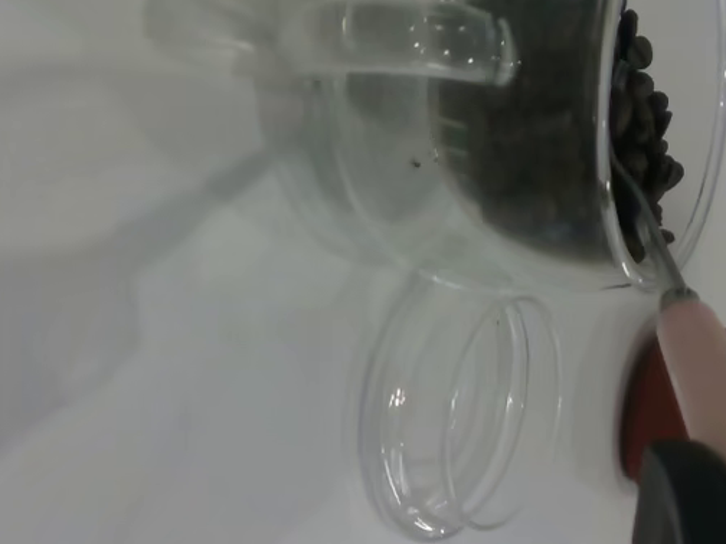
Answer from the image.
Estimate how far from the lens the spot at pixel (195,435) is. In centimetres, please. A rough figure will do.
Approx. 20 cm.
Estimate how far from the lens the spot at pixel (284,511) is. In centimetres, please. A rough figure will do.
Approx. 23 cm.
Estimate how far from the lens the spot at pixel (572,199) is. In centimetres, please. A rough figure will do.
Approx. 18 cm.
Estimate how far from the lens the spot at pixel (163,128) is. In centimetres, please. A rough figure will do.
Approx. 19 cm.
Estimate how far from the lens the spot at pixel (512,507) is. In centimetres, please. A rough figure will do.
Approx. 34 cm.
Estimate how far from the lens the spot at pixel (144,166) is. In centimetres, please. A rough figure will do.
Approx. 19 cm.
